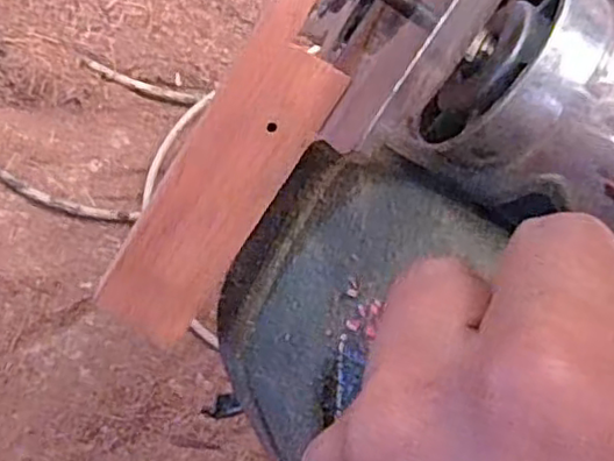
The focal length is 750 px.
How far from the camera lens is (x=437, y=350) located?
128mm

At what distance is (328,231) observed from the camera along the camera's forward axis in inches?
8.95

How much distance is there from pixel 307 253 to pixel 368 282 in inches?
0.88

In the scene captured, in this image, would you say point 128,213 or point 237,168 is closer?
point 237,168

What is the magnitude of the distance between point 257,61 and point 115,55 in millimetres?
445

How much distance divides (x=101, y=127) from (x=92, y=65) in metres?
0.053

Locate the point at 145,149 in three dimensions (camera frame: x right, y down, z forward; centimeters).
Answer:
(-13.5, -6.7, 61.0)

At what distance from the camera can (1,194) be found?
1.953ft

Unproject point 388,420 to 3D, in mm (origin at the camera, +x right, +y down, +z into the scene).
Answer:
(12, 29, 117)

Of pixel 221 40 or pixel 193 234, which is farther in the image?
pixel 221 40

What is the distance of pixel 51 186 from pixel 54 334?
0.397 ft

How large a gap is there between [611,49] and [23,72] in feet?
1.673

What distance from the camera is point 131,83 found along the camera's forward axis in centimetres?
61.6

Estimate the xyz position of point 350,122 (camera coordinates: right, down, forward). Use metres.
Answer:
(0.011, -0.029, 0.201)

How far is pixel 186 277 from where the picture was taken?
0.224 m

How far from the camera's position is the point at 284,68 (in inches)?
8.41

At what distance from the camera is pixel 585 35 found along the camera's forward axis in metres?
0.198

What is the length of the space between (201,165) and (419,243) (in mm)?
67

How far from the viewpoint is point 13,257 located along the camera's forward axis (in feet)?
1.917

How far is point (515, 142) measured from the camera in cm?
20.4
